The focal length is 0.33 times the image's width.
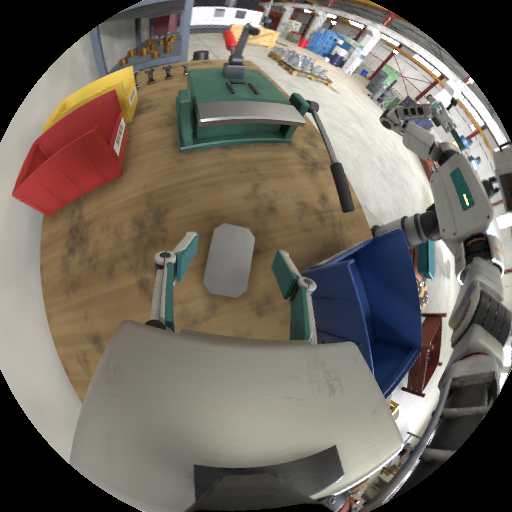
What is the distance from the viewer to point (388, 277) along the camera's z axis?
228 mm

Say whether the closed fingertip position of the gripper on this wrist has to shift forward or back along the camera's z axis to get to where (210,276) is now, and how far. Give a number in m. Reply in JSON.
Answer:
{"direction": "forward", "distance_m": 0.048}

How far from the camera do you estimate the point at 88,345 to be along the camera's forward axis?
0.153 m

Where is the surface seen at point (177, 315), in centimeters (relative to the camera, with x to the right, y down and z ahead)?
(-11.0, 8.3, 20.9)

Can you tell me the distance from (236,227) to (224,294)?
0.096 metres

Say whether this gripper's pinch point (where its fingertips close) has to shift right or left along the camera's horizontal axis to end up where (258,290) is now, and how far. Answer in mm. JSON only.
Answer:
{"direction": "right", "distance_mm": 23}

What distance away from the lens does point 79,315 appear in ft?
0.520

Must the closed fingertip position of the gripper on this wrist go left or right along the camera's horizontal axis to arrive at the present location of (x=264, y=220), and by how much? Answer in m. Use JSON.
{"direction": "right", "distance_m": 0.033}

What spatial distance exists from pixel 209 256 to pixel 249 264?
0.056 meters

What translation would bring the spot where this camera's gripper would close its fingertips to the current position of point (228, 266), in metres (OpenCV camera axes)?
(-0.018, 0.013, 0.056)

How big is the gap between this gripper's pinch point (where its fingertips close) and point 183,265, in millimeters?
59

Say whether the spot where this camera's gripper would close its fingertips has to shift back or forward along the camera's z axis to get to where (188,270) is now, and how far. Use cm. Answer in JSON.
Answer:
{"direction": "forward", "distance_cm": 5.3}

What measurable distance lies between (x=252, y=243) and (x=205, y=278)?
3.24 inches

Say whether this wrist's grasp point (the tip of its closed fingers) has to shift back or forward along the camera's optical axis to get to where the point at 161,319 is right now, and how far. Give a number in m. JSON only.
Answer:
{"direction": "back", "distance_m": 0.104}

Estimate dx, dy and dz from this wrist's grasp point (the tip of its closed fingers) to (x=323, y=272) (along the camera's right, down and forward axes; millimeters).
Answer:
(96, 17, 10)

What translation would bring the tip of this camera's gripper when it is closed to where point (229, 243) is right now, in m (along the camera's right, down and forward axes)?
(-0.017, -0.019, 0.062)

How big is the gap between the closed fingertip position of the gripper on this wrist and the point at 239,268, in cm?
6.1

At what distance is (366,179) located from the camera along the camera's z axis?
172.3cm

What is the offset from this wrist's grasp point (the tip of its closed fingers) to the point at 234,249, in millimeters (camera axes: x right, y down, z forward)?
(-10, -11, 62)

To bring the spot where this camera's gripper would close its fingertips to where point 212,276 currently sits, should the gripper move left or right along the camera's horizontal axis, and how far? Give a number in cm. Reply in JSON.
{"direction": "left", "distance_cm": 3.8}
